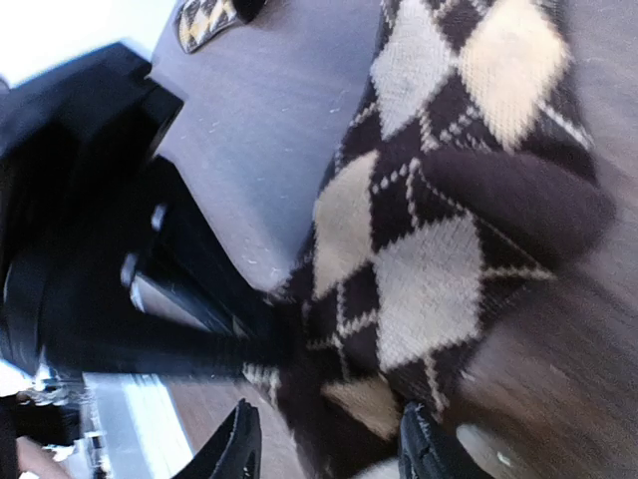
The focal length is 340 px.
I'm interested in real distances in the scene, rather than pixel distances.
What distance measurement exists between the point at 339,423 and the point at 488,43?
0.132 meters

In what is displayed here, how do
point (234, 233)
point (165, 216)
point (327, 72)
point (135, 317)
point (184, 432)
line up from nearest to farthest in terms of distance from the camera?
point (135, 317), point (165, 216), point (327, 72), point (234, 233), point (184, 432)

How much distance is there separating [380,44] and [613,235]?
10.1cm

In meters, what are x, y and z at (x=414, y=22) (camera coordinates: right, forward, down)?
(0.031, 0.098, -0.074)

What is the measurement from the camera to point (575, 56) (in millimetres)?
68

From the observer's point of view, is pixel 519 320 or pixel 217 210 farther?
pixel 217 210

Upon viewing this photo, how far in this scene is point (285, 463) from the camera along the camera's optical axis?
0.131 meters

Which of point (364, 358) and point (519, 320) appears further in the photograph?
point (364, 358)

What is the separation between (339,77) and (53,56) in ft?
1.918

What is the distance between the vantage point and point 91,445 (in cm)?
50.9

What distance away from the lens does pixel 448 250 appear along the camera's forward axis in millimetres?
89

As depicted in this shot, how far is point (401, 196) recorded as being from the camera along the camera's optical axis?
0.320ft

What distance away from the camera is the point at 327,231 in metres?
0.120

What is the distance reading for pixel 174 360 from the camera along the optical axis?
75 mm

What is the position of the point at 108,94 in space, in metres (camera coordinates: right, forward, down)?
(-0.050, 0.063, -0.033)

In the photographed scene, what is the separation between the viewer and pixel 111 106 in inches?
2.49

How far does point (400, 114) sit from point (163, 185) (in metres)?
0.077
